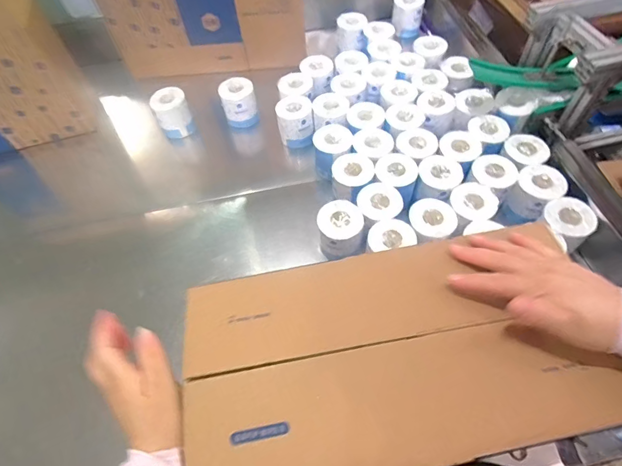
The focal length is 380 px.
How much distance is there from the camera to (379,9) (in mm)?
1501

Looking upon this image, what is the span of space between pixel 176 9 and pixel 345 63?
1.746ft

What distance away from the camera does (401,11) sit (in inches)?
51.72

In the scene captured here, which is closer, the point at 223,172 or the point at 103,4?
the point at 103,4

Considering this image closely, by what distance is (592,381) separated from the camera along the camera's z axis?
331mm

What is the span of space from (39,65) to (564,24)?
1323 mm

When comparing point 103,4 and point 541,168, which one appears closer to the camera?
point 541,168

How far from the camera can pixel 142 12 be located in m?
1.15

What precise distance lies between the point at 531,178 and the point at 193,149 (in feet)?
3.13

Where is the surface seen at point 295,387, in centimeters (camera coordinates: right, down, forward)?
(-1.3, 13.3, 32.9)

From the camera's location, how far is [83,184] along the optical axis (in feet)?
4.13

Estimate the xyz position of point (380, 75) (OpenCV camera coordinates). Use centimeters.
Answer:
(19.9, -45.1, 110.2)

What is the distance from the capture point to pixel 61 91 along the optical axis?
1111 mm

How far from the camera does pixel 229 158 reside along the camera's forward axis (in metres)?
1.53

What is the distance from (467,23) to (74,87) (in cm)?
119.9

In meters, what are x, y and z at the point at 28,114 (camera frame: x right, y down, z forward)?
(-0.833, -0.351, 1.133)

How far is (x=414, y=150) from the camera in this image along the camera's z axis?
36.42 inches

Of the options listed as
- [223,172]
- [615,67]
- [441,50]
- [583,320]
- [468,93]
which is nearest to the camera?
[583,320]

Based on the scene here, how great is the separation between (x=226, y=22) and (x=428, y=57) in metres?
0.62

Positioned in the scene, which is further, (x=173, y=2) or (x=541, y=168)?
(x=173, y=2)

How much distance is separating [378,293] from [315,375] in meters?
0.11

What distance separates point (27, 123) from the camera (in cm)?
114.9

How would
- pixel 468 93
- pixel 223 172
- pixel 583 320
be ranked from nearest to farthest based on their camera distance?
pixel 583 320
pixel 468 93
pixel 223 172
